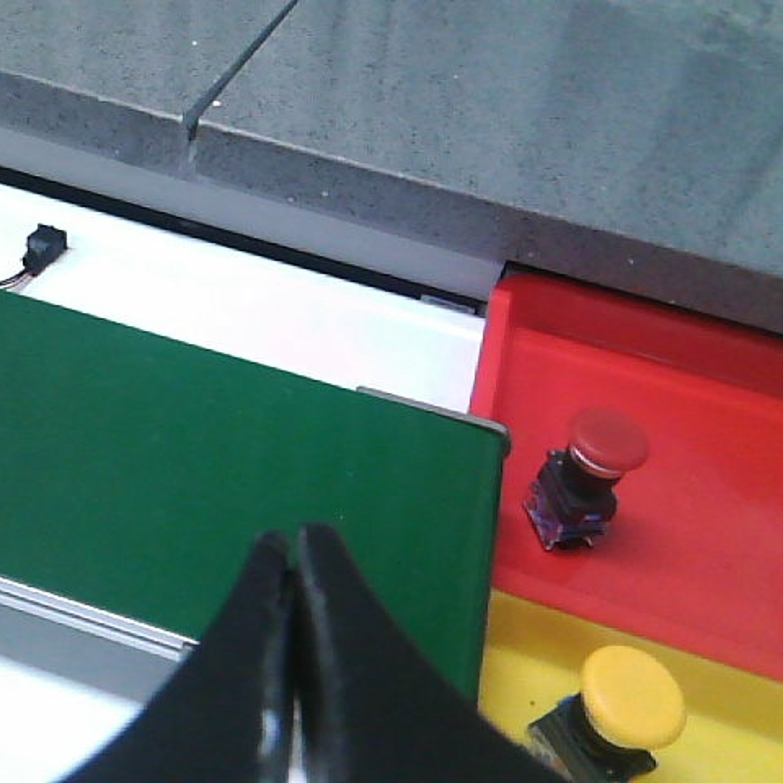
**Let's figure out how wide the yellow cap is. Report lengths in centimetres. Digits only.**
3.7

**Please compare the red tray located at x=702, y=566 and the yellow tray located at x=752, y=725 and say which is nearer to the camera.**
yellow tray

